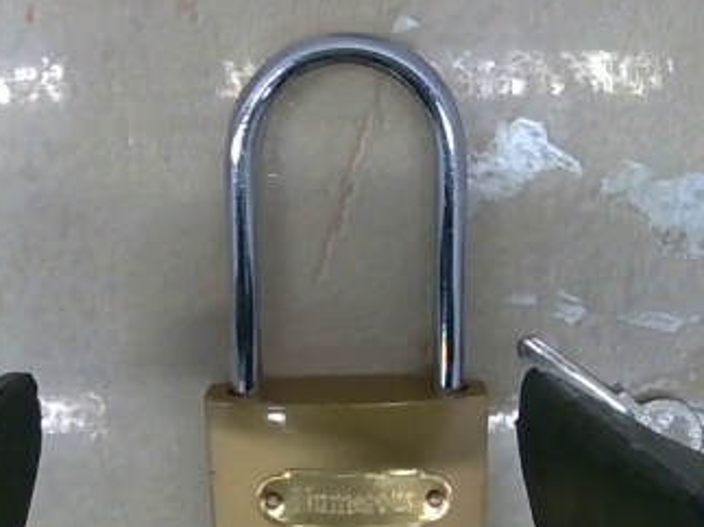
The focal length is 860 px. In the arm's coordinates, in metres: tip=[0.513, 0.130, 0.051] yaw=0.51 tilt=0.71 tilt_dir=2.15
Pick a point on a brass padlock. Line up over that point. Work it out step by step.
Brass padlock: pixel (347, 478)
Going straight down, the gripper lands at: (288, 348)
Gap right in the image ≈ 0.012 m
Gap up in the image ≈ -0.023 m
Image right, in the arm's axes = (cos(yaw), sin(yaw)) = (cos(0.51), sin(0.51)) = (0.873, 0.488)
Image up, in the arm's axes = (-sin(yaw), cos(yaw)) = (-0.488, 0.873)
Move = gap right · image right + gap up · image up = 0.012 · (0.873, 0.488) + (-0.023) · (-0.488, 0.873) = (0.022, -0.014) m
Target = tip + move = (0.513, 0.130) + (0.022, -0.014) = (0.535, 0.116) m
Distance to move = √(0.022² + (-0.014)²) = 0.026 m
Lined up before moving (within 0.02 m)? 0.026 ≥ 0.02, so no
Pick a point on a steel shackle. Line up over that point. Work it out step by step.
Steel shackle: pixel (352, 48)
Going straight down, the gripper lands at: (288, 348)
Gap right in the image ≈ 0.012 m
Gap up in the image ≈ 0.061 m
Image right, in the arm's axes = (cos(yaw), sin(yaw)) = (cos(0.51), sin(0.51)) = (0.873, 0.488)
Image up, in the arm's axes = (-sin(yaw), cos(yaw)) = (-0.488, 0.873)
Move = gap right · image right + gap up · image up = 0.012 · (0.873, 0.488) + 0.061 · (-0.488, 0.873) = (-0.019, 0.059) m
Target = tip + move = (0.513, 0.130) + (-0.019, 0.059) = (0.494, 0.189) m
Distance to move = √((-0.019)² + 0.059²) = 0.062 m
Lined up before moving (within 0.02 m)? 0.062 ≥ 0.02, so no
